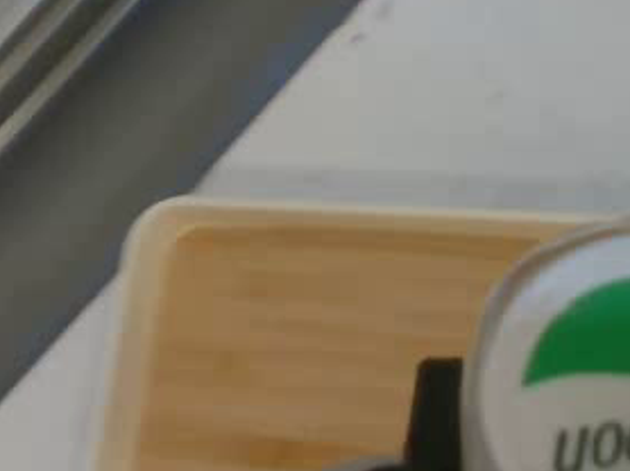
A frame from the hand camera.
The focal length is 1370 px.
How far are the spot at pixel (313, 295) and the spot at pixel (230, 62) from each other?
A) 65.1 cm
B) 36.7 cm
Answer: B
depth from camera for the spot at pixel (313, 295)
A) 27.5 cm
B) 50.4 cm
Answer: B
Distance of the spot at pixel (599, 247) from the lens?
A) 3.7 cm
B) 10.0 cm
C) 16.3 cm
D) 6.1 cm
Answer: C
